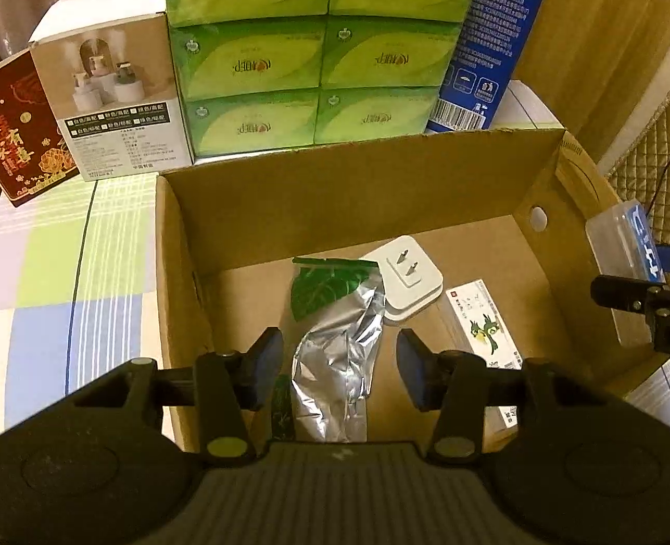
Which is closer to the camera if you compare pixel (359, 273) and pixel (375, 234)?
Pixel (359, 273)
Pixel (668, 200) is how far from the camera?
Around 611 millimeters
depth of pixel (148, 224)
Around 342 millimeters
Check which of pixel (209, 410) and pixel (53, 163) is farther from the camera.
Pixel (53, 163)
How far is it from pixel (155, 89) over to pixel (209, 410)?
Around 314 millimeters
Distance from camera to pixel (155, 89): does it exceed 500 millimeters?
Nope
